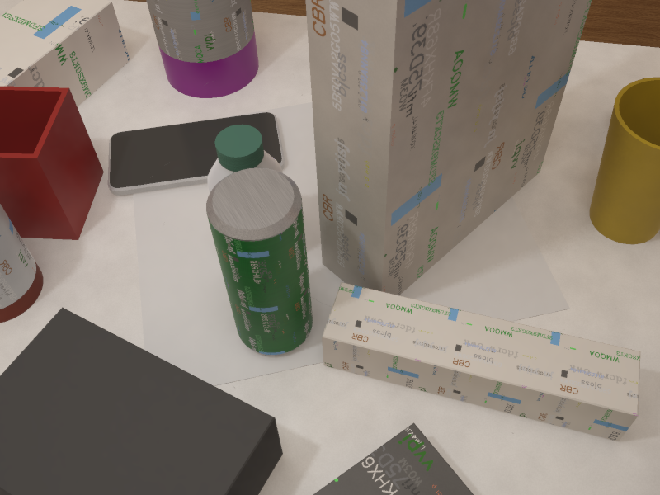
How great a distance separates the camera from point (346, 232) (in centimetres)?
46.0

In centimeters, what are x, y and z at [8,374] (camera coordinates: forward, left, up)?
(41.1, 18.9, -7.5)

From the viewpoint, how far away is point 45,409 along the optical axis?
0.397 m

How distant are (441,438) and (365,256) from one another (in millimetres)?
125

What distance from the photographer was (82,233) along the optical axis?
21.55 inches

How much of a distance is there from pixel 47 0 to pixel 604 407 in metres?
0.565

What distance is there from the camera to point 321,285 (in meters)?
0.510

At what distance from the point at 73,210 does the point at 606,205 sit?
0.396 metres

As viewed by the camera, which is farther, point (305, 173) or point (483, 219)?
point (305, 173)

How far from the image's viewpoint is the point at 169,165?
22.71 inches

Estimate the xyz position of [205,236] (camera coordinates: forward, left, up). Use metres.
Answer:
(0.541, 0.096, 0.009)

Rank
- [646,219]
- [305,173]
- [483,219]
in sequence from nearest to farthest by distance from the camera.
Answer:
[646,219], [483,219], [305,173]

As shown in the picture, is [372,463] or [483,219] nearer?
[372,463]

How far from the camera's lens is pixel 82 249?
1.763 ft

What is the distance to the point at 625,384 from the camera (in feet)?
1.356

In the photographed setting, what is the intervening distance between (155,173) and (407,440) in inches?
11.91

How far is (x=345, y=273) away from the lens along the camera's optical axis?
500 millimetres

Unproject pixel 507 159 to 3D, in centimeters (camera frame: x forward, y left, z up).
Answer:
(50.1, -12.7, 6.3)

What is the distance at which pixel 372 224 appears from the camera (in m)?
0.428

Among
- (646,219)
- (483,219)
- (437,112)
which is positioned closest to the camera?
(437,112)

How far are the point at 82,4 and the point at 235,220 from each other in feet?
1.188

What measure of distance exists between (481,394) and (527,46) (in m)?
0.214
